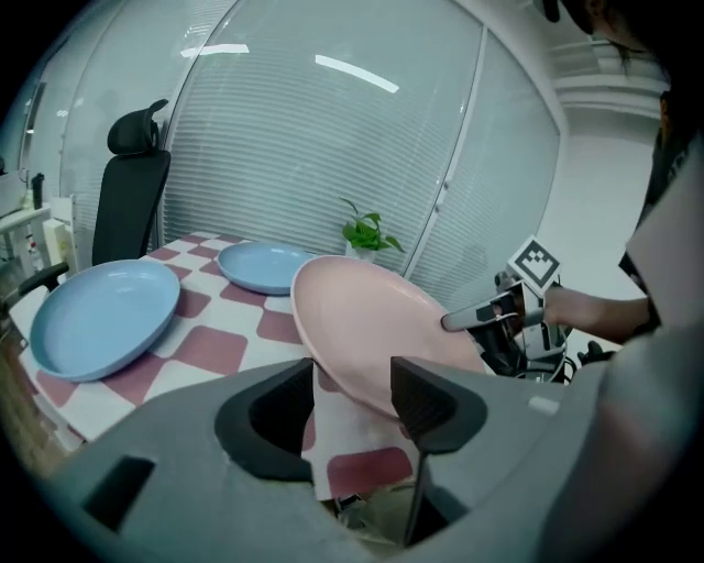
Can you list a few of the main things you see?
Plates, checked tablecloth, potted plant, black chair
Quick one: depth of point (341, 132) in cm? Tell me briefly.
Somewhere near 45.7 centimetres.
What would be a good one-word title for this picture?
Tableware
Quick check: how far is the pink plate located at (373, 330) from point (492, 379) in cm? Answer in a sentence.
They're about 11.7 centimetres apart.
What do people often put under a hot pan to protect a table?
A trivet or heatproof mat
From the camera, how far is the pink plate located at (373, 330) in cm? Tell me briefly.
About 16.0 centimetres.
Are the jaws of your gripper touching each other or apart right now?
The jaws are apart, with a gap between them.
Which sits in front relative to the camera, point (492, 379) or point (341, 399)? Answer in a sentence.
Point (492, 379) sits closer.
